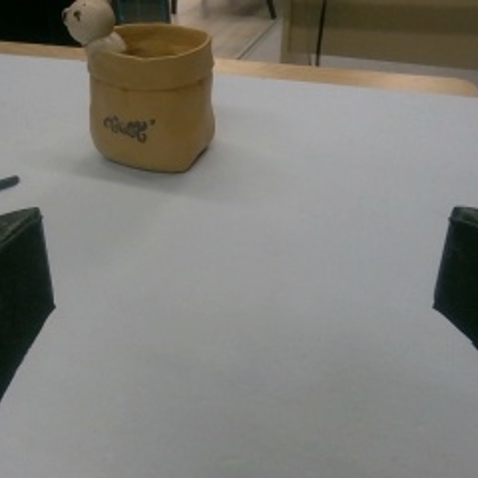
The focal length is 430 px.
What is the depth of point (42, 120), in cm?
36.3
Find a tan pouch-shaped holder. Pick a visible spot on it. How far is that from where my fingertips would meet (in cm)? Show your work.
Where the fingertips would meet: pixel (246, 272), depth ≈ 11.2 cm
Tan pouch-shaped holder: pixel (152, 124), depth ≈ 26.7 cm
Forward = object depth - fingertip depth = 26.7 - 11.2 = 15.5 cm
Right of the fingertips ≈ -4.5 cm
Down from the fingertips ≈ -8.0 cm
Straight-line distance = √(forward² + right² + down²) = √(15.5² + (-4.5)² + (-8.0)²) = 18.0 cm
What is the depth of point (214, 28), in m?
2.957
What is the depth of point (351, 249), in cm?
22.4
